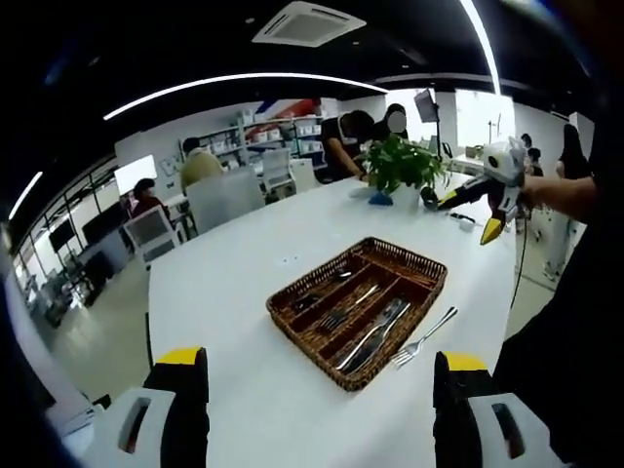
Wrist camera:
deeper of the surface at column 344, row 311 and the surface at column 318, row 97: the surface at column 318, row 97
distance from camera to the surface at column 188, row 302: 49.4 cm
the surface at column 448, row 316 camera distance: 36.7 cm
lens-to-surface at column 246, row 199 distance: 117.4 cm
the surface at column 346, row 138 camera distance: 143.9 cm
the surface at column 384, row 264 camera depth: 53.9 cm
